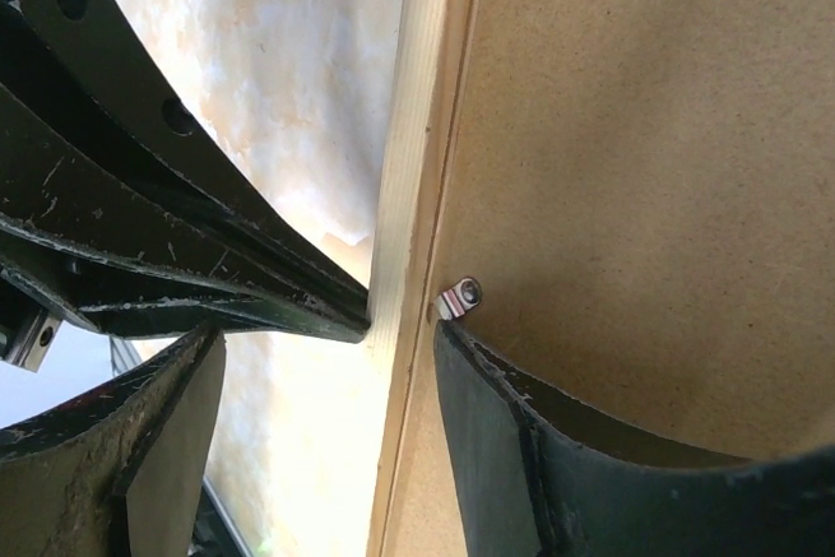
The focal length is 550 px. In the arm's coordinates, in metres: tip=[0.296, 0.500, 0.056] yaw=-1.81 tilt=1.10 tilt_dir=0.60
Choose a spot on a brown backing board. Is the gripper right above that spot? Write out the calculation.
Brown backing board: pixel (660, 224)
Going straight down, the gripper lands at: (342, 327)
Error right in the image ≈ 0.070 m
Error up in the image ≈ 0.037 m
Image right, in the arm's axes = (cos(yaw), sin(yaw)) = (cos(-1.81), sin(-1.81)) = (-0.237, -0.972)
Image up, in the arm's axes = (-sin(yaw), cos(yaw)) = (0.972, -0.237)
Move = error right × image right + error up × image up = 0.070 × (-0.237, -0.972) + 0.037 × (0.972, -0.237) = (0.019, -0.077) m
Target = tip + move = (0.296, 0.500) + (0.019, -0.077) = (0.315, 0.423) m
Distance to move = √(0.019² + (-0.077)²) = 0.079 m
Lined up (within 0.02 m)? 0.079 ≥ 0.02, so no
